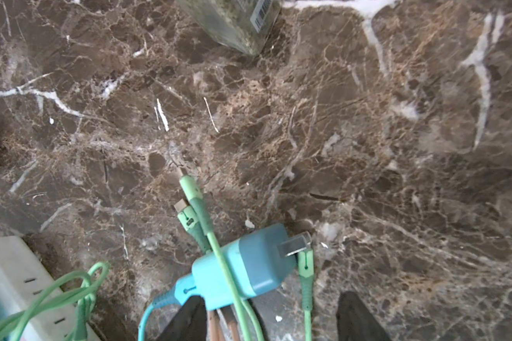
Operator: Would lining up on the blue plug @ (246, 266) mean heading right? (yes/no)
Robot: No
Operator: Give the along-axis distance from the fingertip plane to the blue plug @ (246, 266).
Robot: ~3.1 cm
